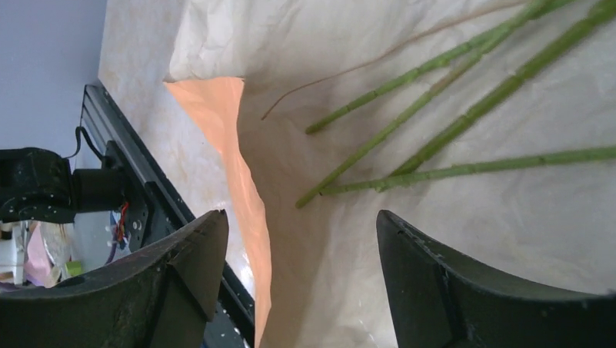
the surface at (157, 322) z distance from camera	8.1 cm.
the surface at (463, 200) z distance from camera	16.2 cm.
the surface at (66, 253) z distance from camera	72.8 cm.
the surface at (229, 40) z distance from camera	29.8 cm.
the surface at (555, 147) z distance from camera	13.6 cm.
